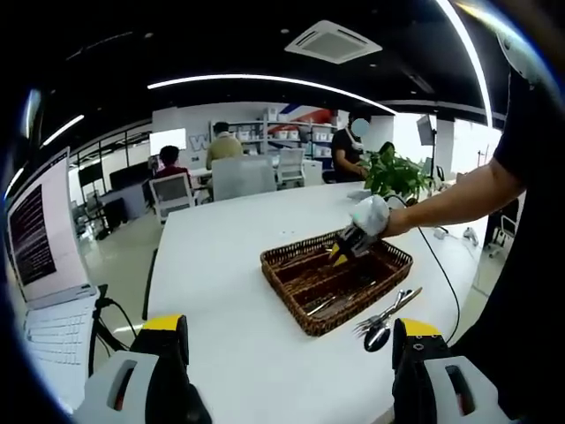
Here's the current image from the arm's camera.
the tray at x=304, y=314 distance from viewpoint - 30.3 centimeters
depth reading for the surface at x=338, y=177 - 166.6 centimeters
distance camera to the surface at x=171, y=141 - 216.0 centimeters
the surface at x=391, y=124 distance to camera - 457.6 centimeters
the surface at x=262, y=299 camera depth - 39.6 centimeters
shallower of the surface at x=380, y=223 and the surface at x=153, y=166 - the surface at x=380, y=223
